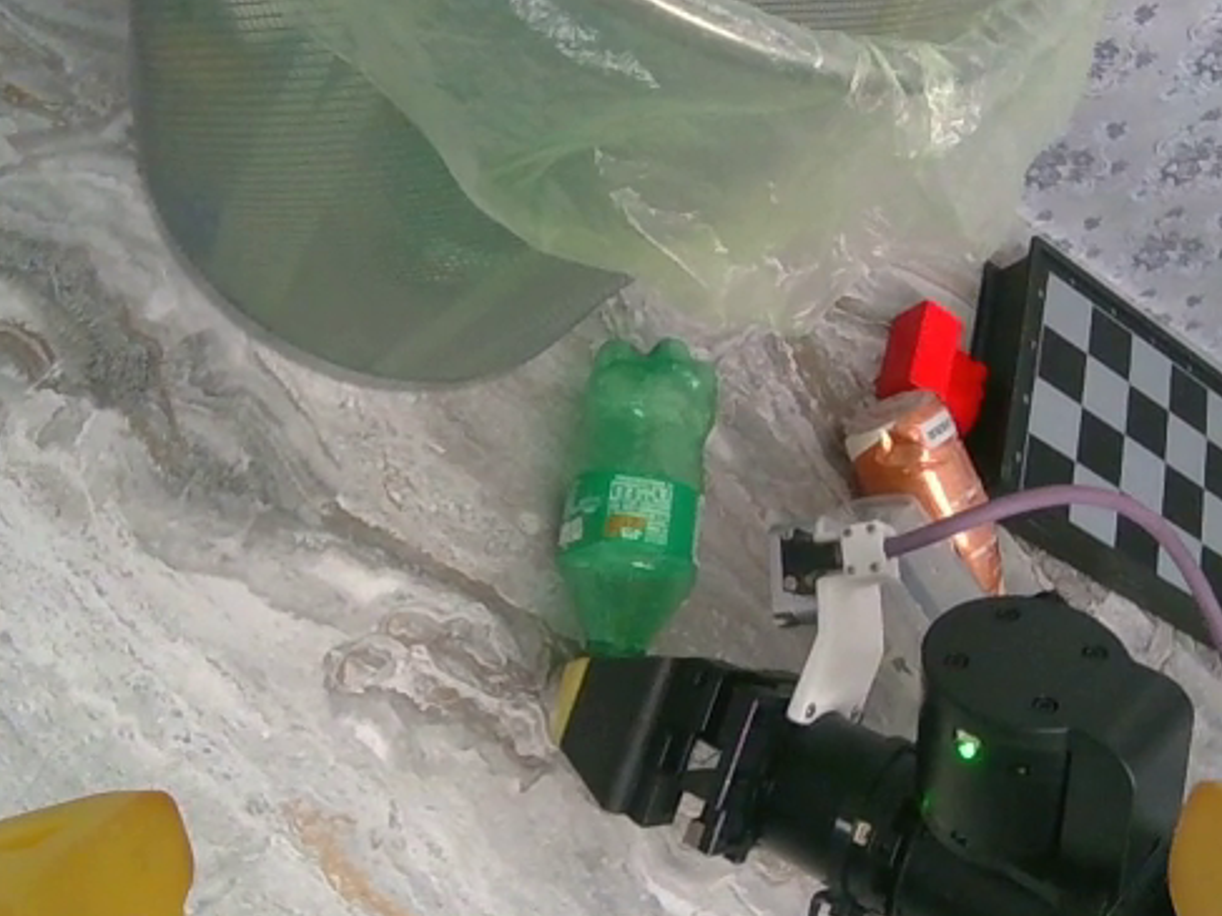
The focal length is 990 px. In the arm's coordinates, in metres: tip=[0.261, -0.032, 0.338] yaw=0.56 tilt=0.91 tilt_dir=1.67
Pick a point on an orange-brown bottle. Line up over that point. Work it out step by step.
Orange-brown bottle: at (904, 445)
Spot straight below the gripper: (237, 824)
Offset right in the picture ≈ 0.284 m
Offset up in the picture ≈ 0.184 m
Picture right, in the arm's axes = (cos(yaw), sin(yaw)) = (cos(0.56), sin(0.56)) = (0.847, 0.531)
Picture up, in the arm's axes = (-sin(yaw), cos(yaw)) = (-0.531, 0.847)
Move = offset right × picture right + offset up × picture up = 0.284 × (0.847, 0.531) + 0.184 × (-0.531, 0.847) = (0.143, 0.307) m
Goal = tip + move = (0.261, -0.032) + (0.143, 0.307) = (0.404, 0.275) m
Length of the move = √(0.143² + 0.307²) = 0.339 m
Lined up already (within 0.02 m)? 0.339 ≥ 0.02, so no
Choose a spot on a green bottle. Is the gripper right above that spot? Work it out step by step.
Green bottle: at (631, 523)
Spot straight below the gripper: (237, 824)
Offset right in the picture ≈ 0.129 m
Offset up in the picture ≈ 0.120 m
Picture right, in the arm's axes = (cos(yaw), sin(yaw)) = (cos(0.56), sin(0.56)) = (0.847, 0.531)
Picture up, in the arm's axes = (-sin(yaw), cos(yaw)) = (-0.531, 0.847)
Move = offset right × picture right + offset up × picture up = 0.129 × (0.847, 0.531) + 0.120 × (-0.531, 0.847) = (0.046, 0.170) m
Goal = tip + move = (0.261, -0.032) + (0.046, 0.170) = (0.307, 0.138) m
Length of the move = √(0.046² + 0.170²) = 0.176 m
Lined up (within 0.02 m)? 0.176 ≥ 0.02, so no
